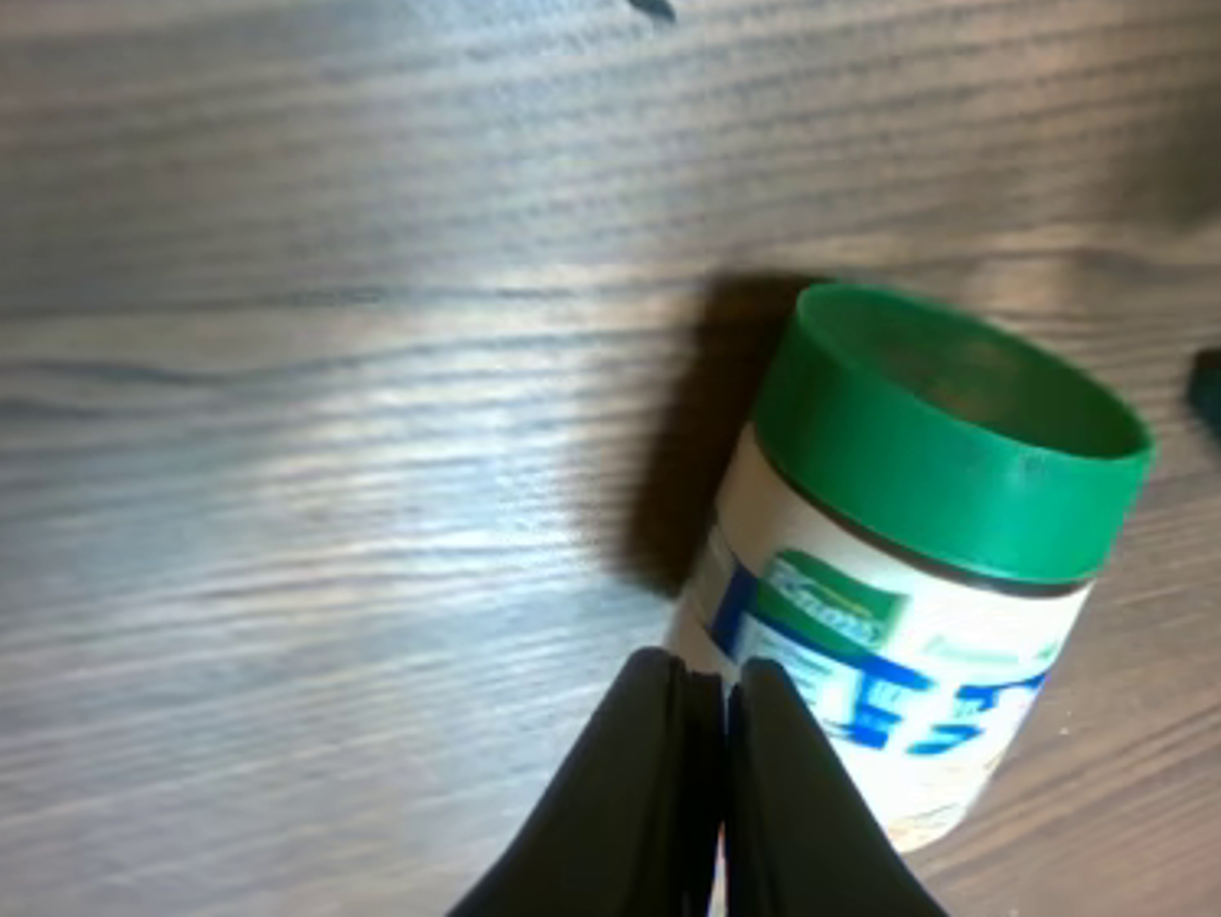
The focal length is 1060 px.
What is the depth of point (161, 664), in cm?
18.9
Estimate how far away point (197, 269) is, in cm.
16.2
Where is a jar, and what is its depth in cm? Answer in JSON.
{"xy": [941, 458], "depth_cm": 15.8}
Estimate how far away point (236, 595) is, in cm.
18.9
